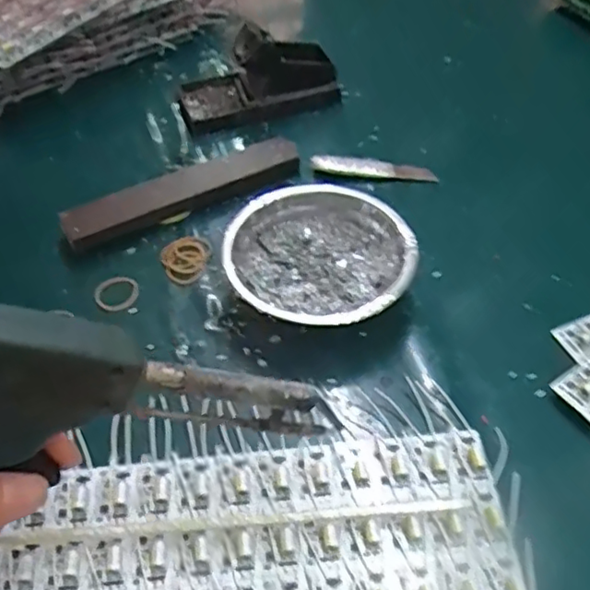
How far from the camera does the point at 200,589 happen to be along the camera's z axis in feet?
1.03

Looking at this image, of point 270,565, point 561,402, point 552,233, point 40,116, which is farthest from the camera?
point 40,116

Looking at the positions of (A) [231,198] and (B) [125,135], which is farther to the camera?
(B) [125,135]

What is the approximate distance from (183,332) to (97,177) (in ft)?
1.40

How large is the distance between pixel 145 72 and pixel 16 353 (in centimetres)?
50.2

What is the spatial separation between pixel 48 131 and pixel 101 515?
1.519 ft

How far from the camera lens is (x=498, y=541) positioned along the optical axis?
0.33 metres

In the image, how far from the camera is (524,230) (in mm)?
491

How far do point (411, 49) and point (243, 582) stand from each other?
1291 mm

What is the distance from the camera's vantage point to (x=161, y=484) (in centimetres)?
34.9

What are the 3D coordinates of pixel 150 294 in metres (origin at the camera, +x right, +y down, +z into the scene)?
(-0.104, 0.000, 0.446)

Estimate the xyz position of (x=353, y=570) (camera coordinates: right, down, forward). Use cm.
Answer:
(3.0, 14.2, 32.0)

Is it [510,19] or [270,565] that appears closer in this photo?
[270,565]

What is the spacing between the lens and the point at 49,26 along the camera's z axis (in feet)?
1.73

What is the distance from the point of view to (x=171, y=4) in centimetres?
63.1

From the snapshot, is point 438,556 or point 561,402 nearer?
point 438,556

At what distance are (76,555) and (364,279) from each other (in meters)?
0.25

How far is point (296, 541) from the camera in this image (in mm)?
326

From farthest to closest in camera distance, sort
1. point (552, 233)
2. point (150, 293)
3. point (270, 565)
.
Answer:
point (552, 233), point (150, 293), point (270, 565)

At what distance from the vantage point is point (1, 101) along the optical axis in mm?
602

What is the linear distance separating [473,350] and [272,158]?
0.23m

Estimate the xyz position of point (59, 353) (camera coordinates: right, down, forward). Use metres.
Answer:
(-0.084, 0.021, 0.221)

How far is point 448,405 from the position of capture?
385mm
